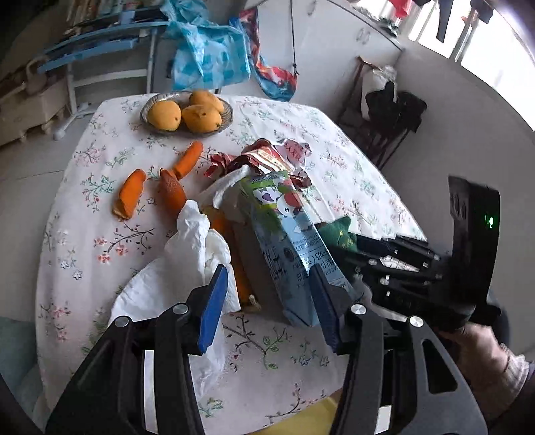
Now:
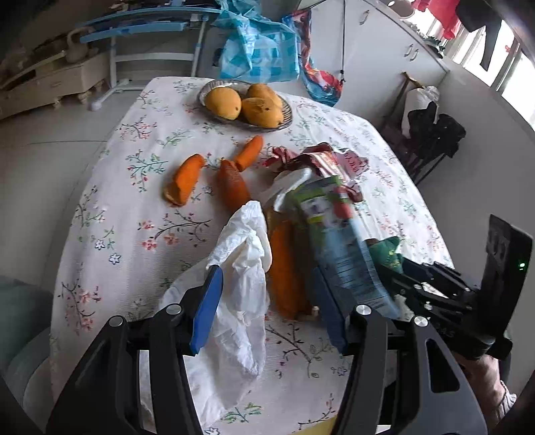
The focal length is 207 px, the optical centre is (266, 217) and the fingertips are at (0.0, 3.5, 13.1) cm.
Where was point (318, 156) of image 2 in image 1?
[255, 153]
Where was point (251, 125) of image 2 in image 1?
[192, 132]
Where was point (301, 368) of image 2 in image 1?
[257, 360]
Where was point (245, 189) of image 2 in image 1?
[183, 194]
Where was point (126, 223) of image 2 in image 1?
[84, 242]
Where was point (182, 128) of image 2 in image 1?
[128, 146]
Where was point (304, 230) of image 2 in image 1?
[245, 223]
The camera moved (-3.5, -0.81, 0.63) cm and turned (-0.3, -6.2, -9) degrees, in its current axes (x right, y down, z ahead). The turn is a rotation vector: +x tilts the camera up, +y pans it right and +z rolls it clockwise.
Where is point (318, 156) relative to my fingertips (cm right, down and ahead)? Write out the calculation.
Match in image 1: (255, 153)
Lens distortion: too large to triangulate
Estimated depth ≈ 18.7 cm
Right of the camera ≈ 5.0 cm
Down from the camera ≈ -5.9 cm
From the fingertips = (right, down, depth) - fingertips = (5.0, -5.9, 18.7) - (0.0, 3.5, 13.1) = (5.0, -9.4, 5.6) cm
Would the fingertips close on that exact spot? no
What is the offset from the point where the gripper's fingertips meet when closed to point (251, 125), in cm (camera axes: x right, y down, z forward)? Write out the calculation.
Match in image 1: (192, 132)
Lens distortion: too large to triangulate
Estimated depth ≈ 24.2 cm
Right of the camera ≈ -1.9 cm
Down from the camera ≈ -11.6 cm
From the fingertips = (right, down, depth) - fingertips = (-1.9, -11.6, 24.2) - (0.0, 3.5, 13.1) = (-1.9, -15.1, 11.1) cm
Would the fingertips close on that exact spot? no
